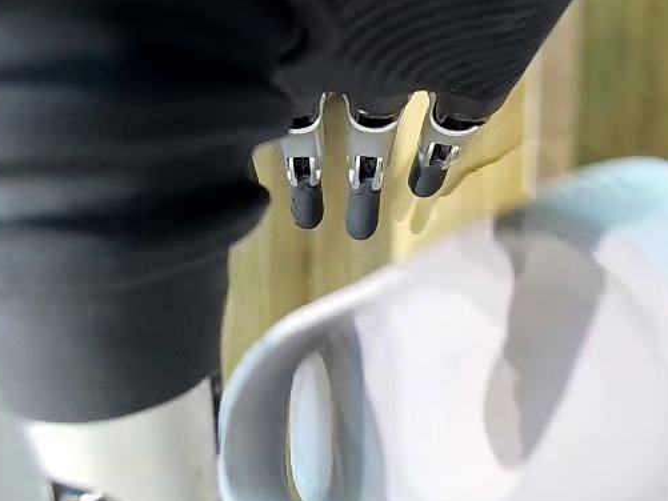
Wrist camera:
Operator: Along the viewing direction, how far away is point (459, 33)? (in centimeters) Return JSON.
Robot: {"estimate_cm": 6.3}
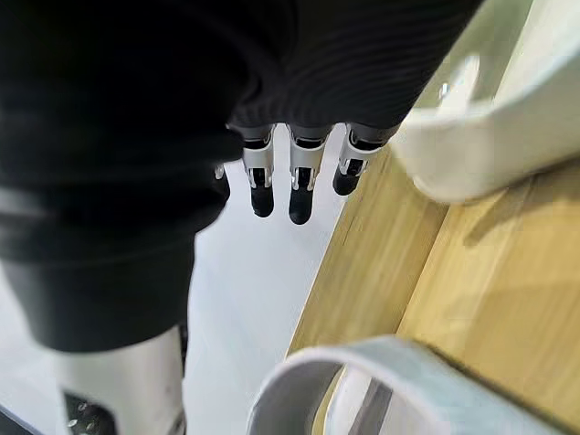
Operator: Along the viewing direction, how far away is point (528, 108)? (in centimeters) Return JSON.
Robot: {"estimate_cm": 7.2}
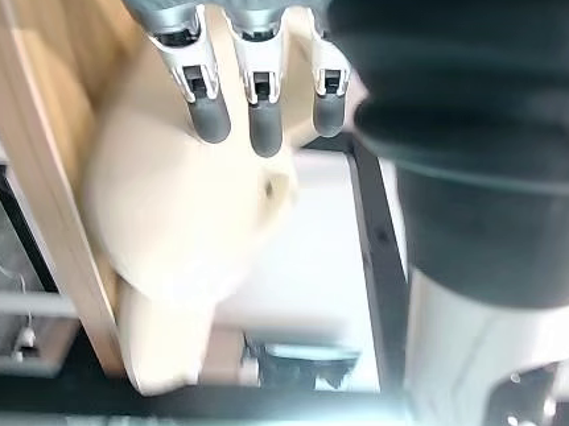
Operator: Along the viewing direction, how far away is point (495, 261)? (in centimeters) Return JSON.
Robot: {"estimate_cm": 6.2}
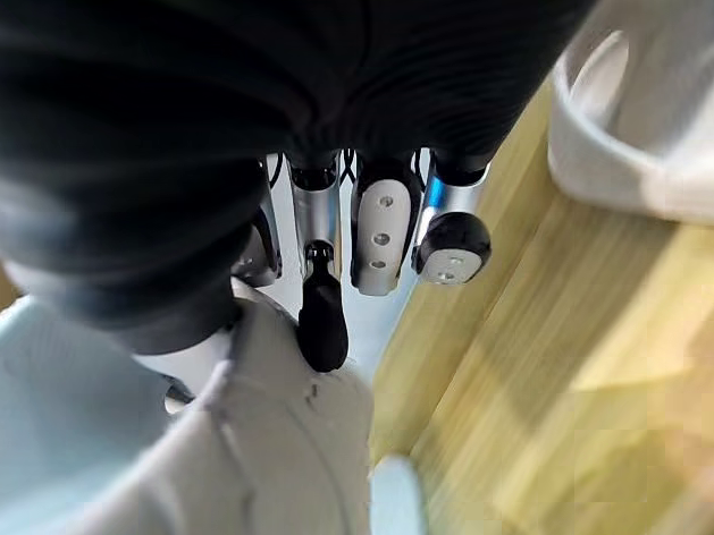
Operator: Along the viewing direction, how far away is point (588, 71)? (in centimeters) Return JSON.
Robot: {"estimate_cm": 17.0}
